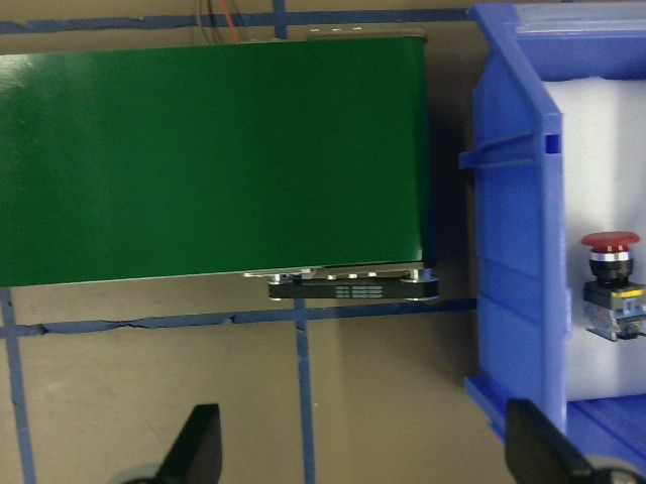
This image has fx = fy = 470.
Question: Give me the in-plane correction for aiming the gripper at the red button @ (611, 282). Reply in plain English.
Answer: The horizontal and vertical correction to target the red button @ (611, 282) is 20.3 centimeters to the right and 1.0 centimeters up.

Question: How far away along the pointing direction is the red button @ (611, 282) from the gripper fingertips? Reply in plain English.
Answer: For the fingertips to be even with the red button @ (611, 282), the arm must advance 19.2 centimeters.

